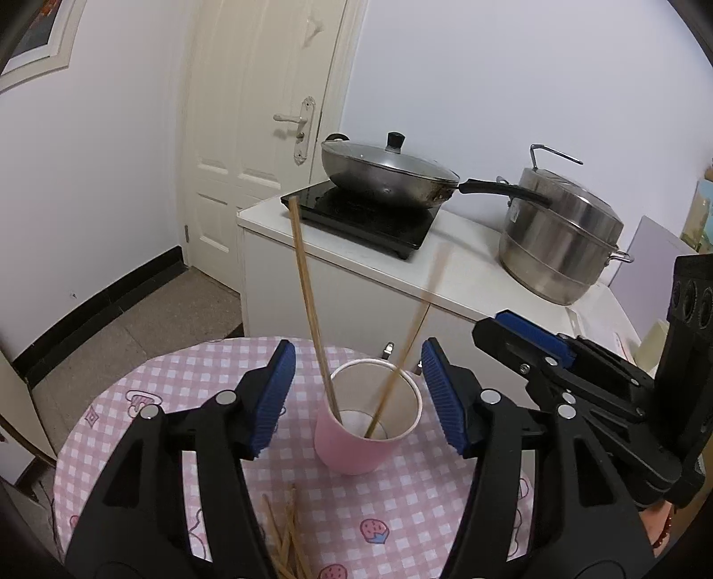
Operator: Give me the range from the camera to the pink cup at (357, 450). Give it in centimeters.
Robot: 18.1 cm
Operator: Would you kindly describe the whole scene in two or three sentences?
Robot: In the foreground, black gripper fingers with blue pads reach over a table covered in a pink and white checkered cloth, with a pink cup and some thin wooden sticks on it. Behind it, a white counter holds a pan on a black cooktop and a tall metal pot. A pale door and plain light walls are in the background.
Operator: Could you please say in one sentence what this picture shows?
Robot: A robot gripper with blue-padded fingers is held over a table with a checkered cloth, where a pink cup holds thin sticks, with cookware on a white counter behind.
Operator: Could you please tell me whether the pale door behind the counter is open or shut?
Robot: The door appears to be shut.
